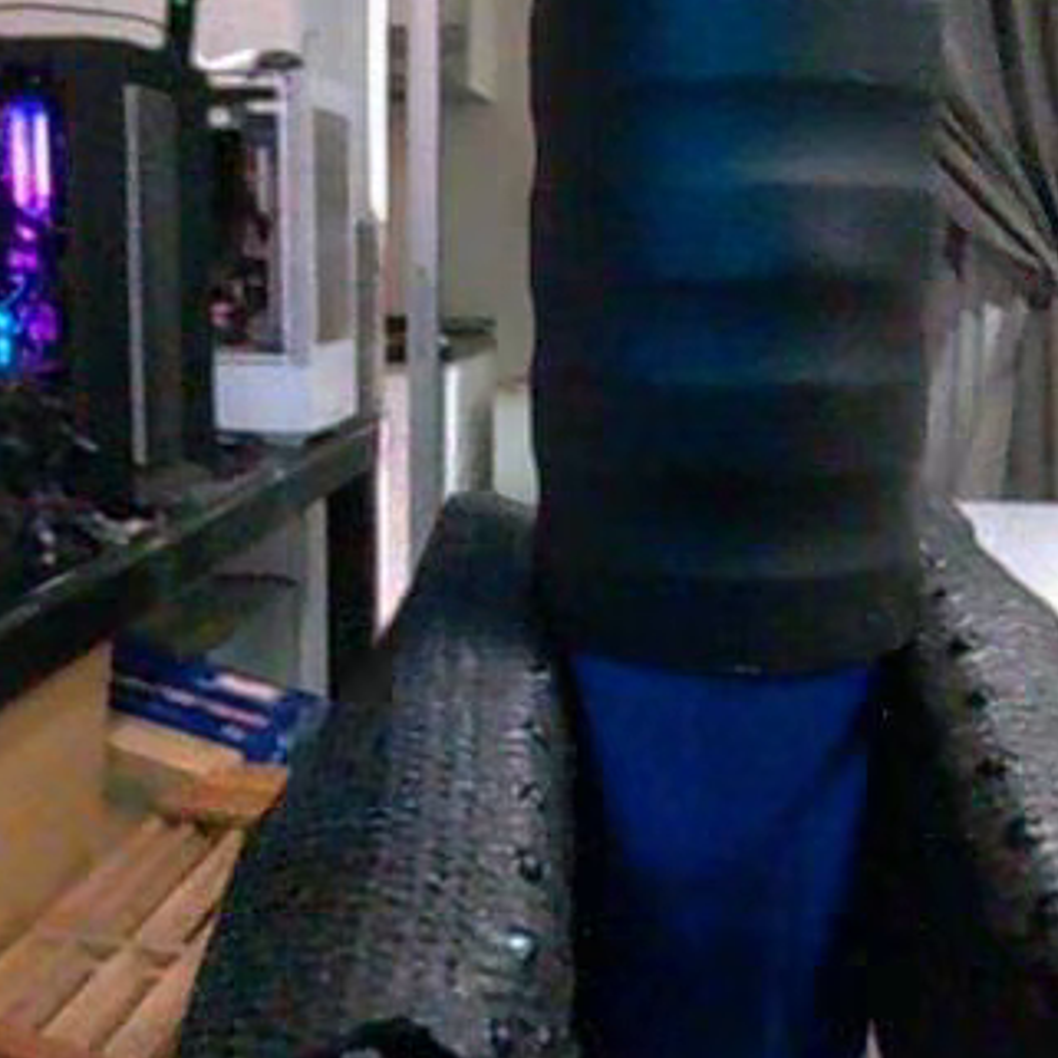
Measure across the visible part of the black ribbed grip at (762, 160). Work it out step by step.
Actual size ≈ 2.0 cm
Opposite edges: (538, 158), (930, 162)
Size in pixels = √((930 - 538)² + (162 - 158)²) = 392 px
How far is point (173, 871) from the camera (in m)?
1.04
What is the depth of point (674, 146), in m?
0.06
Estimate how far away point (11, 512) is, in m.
1.10
